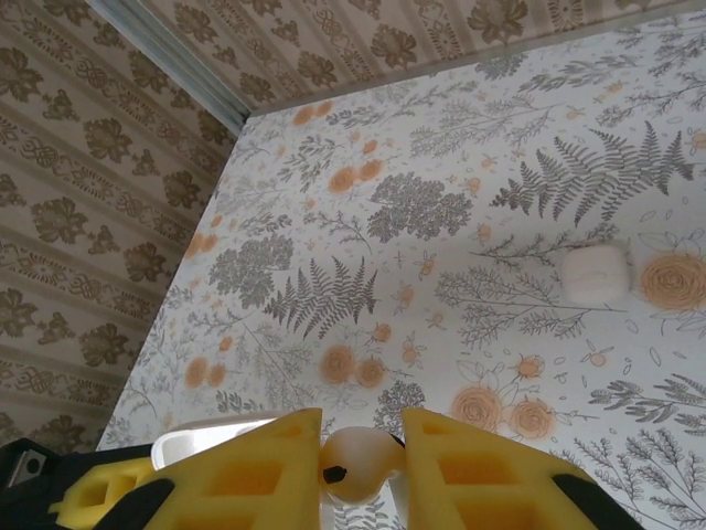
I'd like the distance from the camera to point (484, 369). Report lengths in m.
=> 0.351 m
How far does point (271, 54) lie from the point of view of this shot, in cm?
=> 66.7 cm
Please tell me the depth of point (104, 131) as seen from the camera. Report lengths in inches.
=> 25.5 in
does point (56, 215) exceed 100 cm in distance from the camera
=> no
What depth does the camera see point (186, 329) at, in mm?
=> 591 mm
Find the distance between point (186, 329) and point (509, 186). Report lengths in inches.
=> 17.7 in
